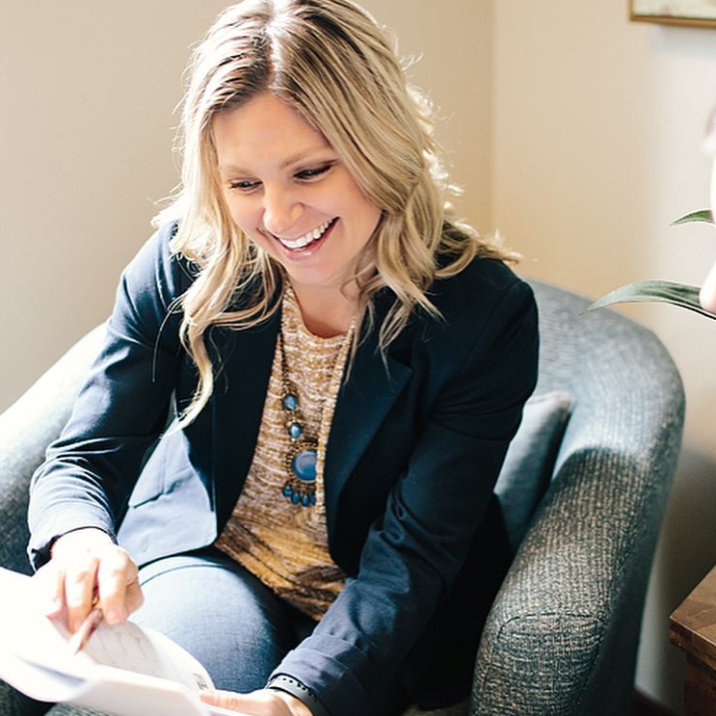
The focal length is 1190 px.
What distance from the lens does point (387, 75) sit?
132 centimetres

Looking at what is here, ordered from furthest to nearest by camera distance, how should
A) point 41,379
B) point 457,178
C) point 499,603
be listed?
point 457,178 > point 41,379 > point 499,603

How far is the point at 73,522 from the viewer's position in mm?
1297

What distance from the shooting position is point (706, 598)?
1.34 meters

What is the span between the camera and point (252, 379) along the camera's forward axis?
1469mm

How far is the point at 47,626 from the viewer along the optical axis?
1101 mm

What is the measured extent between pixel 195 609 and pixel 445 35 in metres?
1.21

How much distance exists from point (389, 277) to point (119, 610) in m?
0.49

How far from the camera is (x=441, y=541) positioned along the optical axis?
136 cm

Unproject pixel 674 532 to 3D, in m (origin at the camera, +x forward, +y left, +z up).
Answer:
(1.86, -0.50, -0.27)

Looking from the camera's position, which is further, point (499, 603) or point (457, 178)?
point (457, 178)

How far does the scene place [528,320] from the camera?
143 centimetres

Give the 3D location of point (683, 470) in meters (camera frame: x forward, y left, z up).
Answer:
(1.83, -0.50, -0.17)

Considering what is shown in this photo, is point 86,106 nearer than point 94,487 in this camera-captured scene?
No

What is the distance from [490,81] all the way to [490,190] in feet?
0.66

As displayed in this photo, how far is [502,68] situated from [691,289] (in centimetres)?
93

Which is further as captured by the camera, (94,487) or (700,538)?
(700,538)

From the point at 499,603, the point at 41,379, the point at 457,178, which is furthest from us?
the point at 457,178

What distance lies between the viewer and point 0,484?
148 cm

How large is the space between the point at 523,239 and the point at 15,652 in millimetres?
1363

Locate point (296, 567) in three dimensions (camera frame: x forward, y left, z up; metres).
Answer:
(1.48, 0.08, -0.26)

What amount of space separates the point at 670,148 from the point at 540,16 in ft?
1.32

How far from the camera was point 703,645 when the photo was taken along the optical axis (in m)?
1.26
